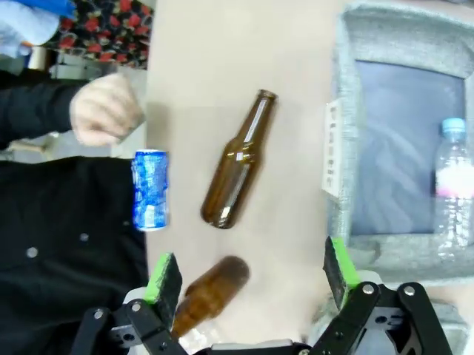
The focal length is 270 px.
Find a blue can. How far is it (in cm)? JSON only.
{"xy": [149, 189], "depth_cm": 39.7}
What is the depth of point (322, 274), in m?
0.355
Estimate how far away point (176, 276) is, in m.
0.136
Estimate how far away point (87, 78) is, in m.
1.591
